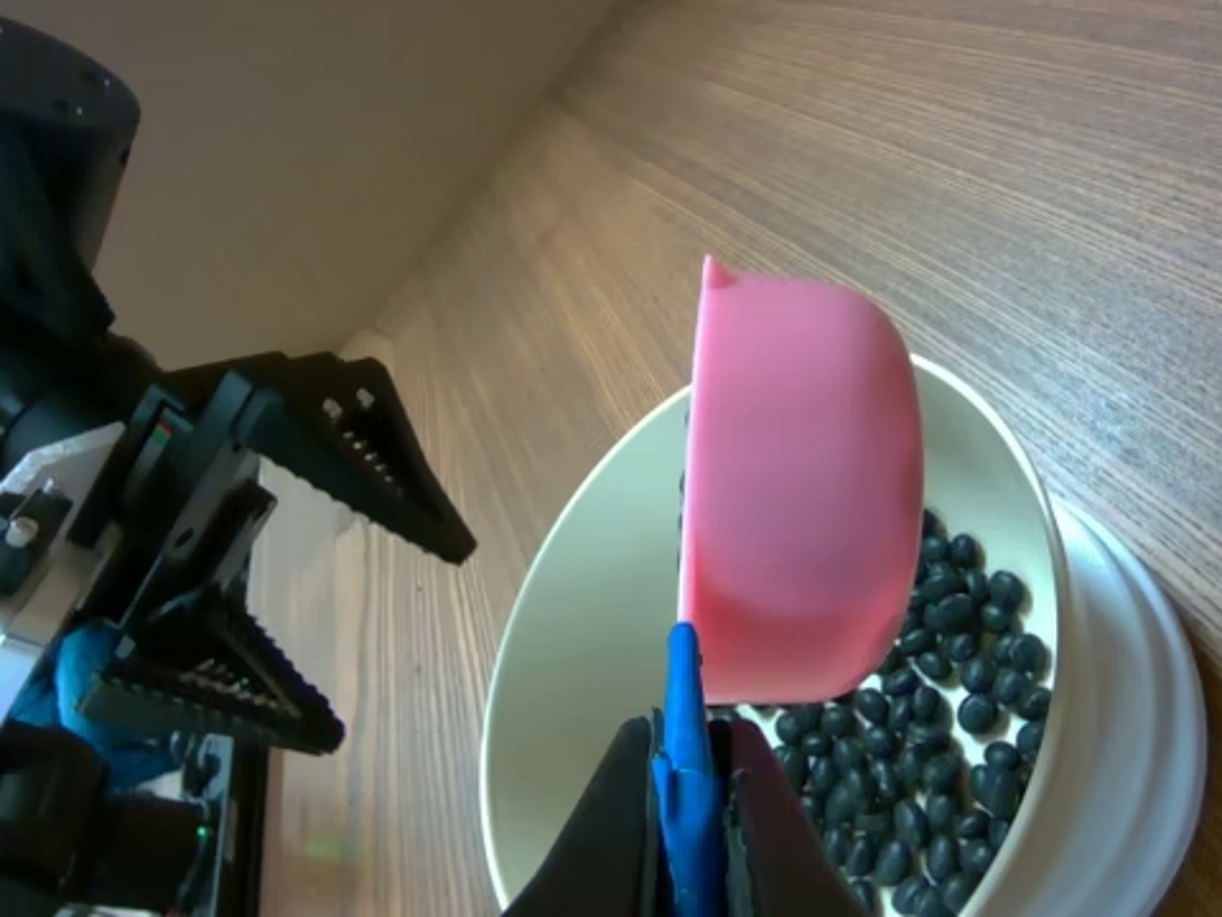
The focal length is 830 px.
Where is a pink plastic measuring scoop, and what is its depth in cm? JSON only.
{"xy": [800, 526], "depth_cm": 12.1}
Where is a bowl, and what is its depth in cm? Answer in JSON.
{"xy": [591, 620], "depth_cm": 26.3}
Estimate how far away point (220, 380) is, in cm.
25.2
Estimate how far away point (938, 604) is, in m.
0.220
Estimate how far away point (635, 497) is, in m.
0.264
